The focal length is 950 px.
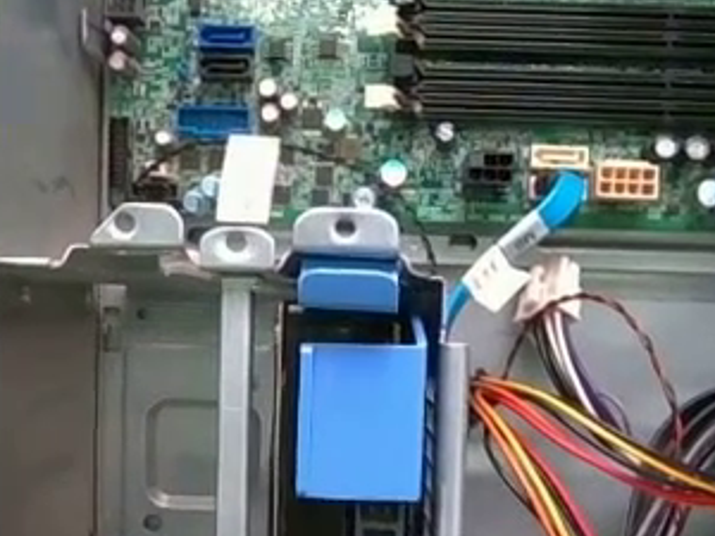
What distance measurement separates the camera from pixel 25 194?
0.24 m

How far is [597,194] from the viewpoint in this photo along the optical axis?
0.933ft

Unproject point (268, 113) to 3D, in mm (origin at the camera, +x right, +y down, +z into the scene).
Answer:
(-27, -45, 286)

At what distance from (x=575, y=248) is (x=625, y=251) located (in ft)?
0.05

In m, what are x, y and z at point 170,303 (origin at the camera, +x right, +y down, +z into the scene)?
(-0.061, 0.012, 0.307)

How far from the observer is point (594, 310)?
0.989 feet

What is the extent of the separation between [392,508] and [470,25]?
0.18 meters

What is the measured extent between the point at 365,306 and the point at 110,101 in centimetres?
17.4

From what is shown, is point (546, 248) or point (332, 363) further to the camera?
point (546, 248)

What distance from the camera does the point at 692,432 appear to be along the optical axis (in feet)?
0.85

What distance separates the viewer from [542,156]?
0.951ft

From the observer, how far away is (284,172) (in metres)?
0.30

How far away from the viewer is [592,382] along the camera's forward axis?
0.992ft

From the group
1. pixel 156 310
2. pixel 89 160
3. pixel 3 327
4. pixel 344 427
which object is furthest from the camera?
pixel 156 310

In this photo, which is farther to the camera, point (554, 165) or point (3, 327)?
point (554, 165)

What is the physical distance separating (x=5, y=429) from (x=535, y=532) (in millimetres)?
174

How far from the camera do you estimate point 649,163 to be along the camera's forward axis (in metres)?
0.29

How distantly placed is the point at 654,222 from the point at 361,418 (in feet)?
0.57

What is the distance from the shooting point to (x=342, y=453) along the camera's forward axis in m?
0.15

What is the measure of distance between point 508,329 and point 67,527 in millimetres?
147

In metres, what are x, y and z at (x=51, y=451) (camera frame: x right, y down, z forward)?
(-0.082, 0.049, 0.248)

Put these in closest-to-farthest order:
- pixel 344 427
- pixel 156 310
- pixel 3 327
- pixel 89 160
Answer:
pixel 344 427 < pixel 3 327 < pixel 89 160 < pixel 156 310

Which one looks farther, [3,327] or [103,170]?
[103,170]
